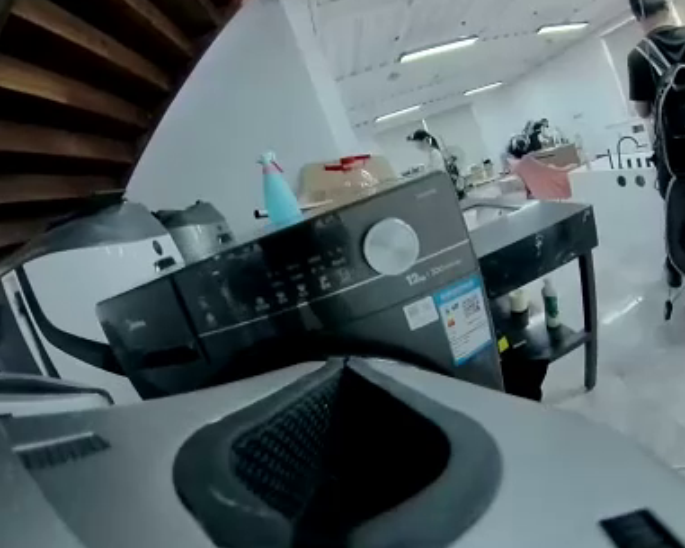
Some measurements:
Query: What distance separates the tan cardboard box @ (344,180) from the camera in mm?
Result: Approximately 1058 mm.
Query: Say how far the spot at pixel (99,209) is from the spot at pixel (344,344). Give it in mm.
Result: Around 804 mm, point to point.
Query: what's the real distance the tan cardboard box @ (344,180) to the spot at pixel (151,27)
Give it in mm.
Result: Close to 1376 mm.
